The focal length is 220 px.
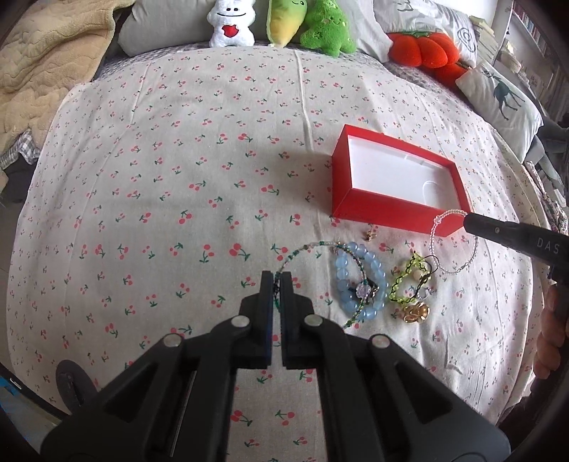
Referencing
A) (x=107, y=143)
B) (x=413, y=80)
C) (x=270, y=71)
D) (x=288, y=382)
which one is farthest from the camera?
(x=413, y=80)

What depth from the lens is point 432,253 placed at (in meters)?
0.217

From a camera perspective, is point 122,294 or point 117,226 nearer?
point 122,294

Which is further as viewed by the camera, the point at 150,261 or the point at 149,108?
the point at 149,108

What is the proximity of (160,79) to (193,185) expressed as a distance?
26.6cm

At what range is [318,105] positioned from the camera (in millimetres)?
316

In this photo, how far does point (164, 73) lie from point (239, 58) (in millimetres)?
144

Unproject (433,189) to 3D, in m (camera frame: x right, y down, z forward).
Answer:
(0.204, -0.044, 0.226)

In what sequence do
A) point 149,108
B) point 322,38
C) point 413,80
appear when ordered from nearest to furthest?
point 149,108 < point 322,38 < point 413,80

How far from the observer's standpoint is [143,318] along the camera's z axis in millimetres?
156

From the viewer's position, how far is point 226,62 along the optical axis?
313mm

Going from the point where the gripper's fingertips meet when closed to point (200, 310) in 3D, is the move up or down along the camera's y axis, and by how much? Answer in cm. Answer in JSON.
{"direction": "down", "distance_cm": 3.9}

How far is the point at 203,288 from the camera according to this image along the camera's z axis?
0.176 m

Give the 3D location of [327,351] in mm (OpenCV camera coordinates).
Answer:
(17, 41, 61)

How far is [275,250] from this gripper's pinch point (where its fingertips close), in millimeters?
70

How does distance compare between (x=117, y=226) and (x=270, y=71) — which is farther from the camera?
(x=270, y=71)

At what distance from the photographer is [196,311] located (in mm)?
167

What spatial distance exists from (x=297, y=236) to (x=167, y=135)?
0.728 feet

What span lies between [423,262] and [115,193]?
37.6cm

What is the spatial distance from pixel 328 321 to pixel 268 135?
24.8 centimetres

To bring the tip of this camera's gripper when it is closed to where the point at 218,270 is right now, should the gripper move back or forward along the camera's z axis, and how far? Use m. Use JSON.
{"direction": "forward", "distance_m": 0.054}

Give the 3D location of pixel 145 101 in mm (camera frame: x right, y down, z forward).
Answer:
(-228, -216, 292)

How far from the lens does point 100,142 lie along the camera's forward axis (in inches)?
10.43

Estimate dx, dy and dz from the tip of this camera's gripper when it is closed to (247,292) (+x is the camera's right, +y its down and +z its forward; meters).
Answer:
(-0.023, 0.024, 0.050)

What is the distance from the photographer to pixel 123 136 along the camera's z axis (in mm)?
266

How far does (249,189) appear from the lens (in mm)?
227

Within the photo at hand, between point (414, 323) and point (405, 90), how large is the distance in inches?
18.44
